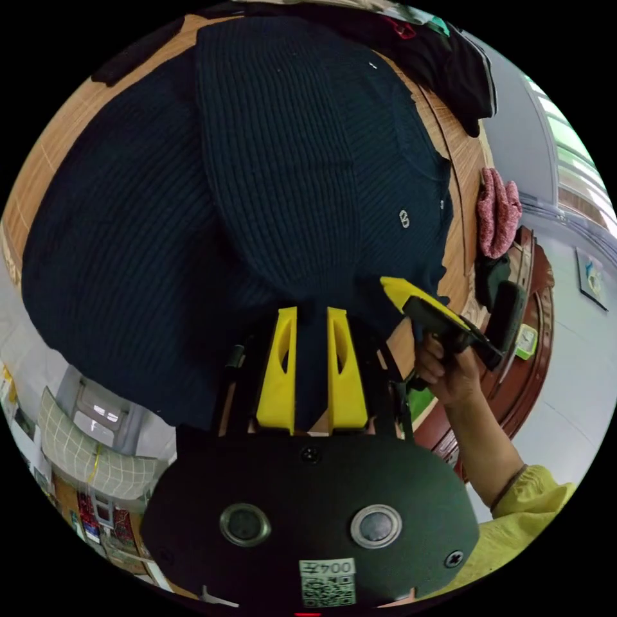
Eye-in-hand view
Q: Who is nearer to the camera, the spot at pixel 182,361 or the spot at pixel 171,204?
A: the spot at pixel 171,204
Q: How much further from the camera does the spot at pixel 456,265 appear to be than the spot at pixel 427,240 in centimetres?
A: about 17.9 cm
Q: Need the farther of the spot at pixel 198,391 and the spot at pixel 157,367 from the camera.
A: the spot at pixel 198,391
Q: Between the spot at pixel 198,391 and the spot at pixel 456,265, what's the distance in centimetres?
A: about 79.1 cm
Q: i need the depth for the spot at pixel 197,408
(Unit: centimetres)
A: about 19.9 cm
